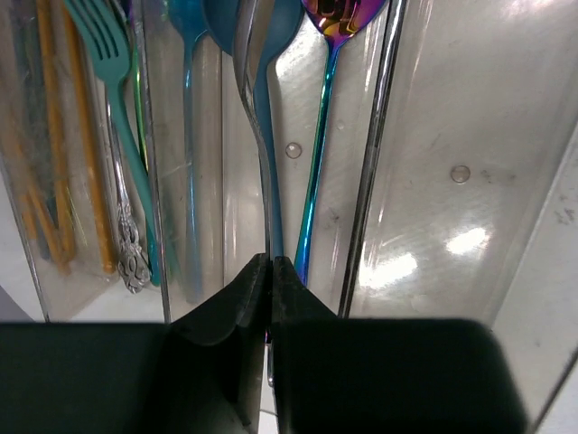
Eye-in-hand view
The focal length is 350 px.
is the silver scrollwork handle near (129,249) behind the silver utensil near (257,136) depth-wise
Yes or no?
Yes
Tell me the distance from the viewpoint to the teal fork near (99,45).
Roughly 0.176 m
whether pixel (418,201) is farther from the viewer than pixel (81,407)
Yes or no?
Yes
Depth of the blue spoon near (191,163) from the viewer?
Roughly 0.192 m
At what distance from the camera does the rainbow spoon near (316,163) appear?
Roughly 0.171 m
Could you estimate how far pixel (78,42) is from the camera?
Roughly 0.184 m
